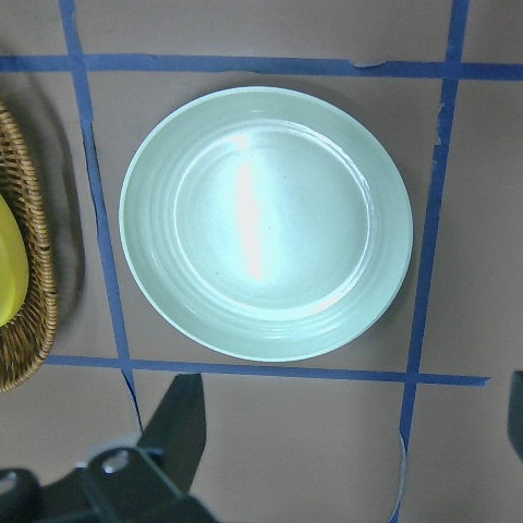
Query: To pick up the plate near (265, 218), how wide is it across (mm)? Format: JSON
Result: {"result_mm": 195}
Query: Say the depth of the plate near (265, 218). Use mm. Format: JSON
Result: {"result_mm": 357}
